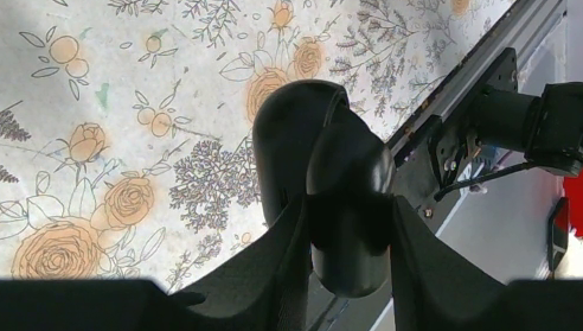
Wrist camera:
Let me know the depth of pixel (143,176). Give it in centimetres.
28.1 centimetres
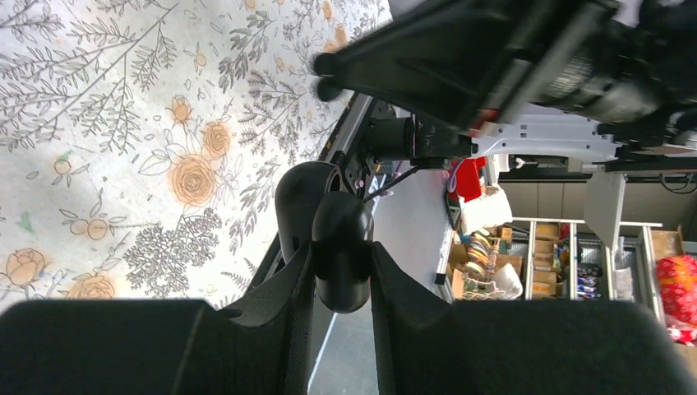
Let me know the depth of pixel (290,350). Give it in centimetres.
7.3 centimetres
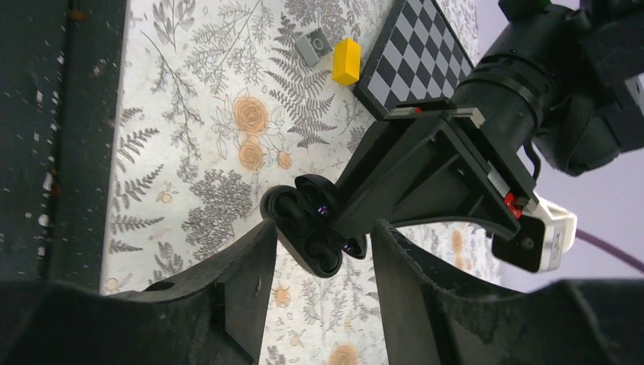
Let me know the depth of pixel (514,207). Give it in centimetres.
21.2 centimetres
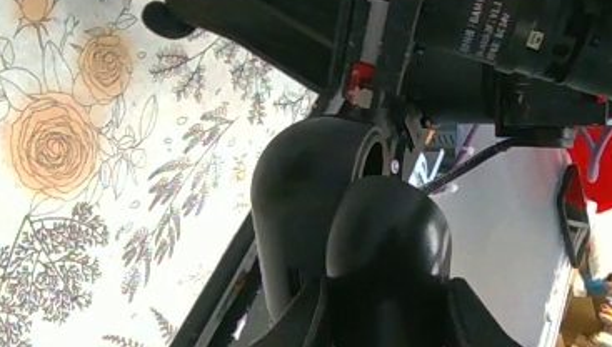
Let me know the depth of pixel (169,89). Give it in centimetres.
34.3 centimetres
